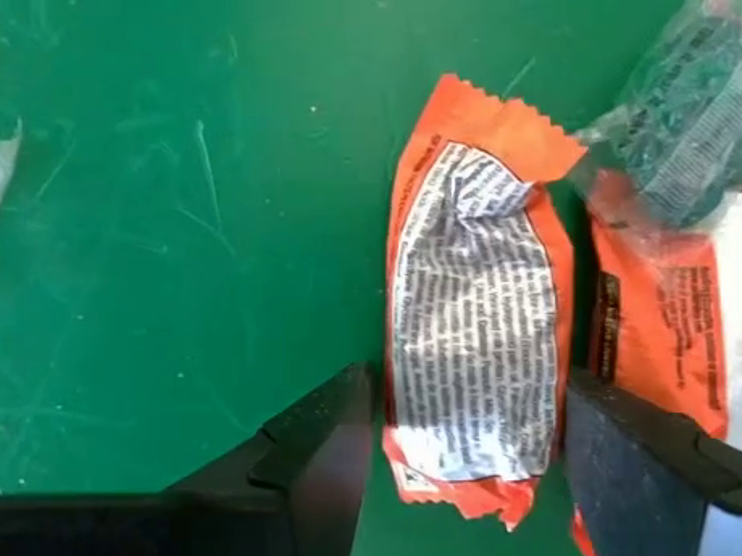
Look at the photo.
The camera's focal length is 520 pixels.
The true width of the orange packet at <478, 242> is 3 cm.
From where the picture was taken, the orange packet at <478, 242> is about 9 cm away.
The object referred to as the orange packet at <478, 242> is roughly 8 cm long.
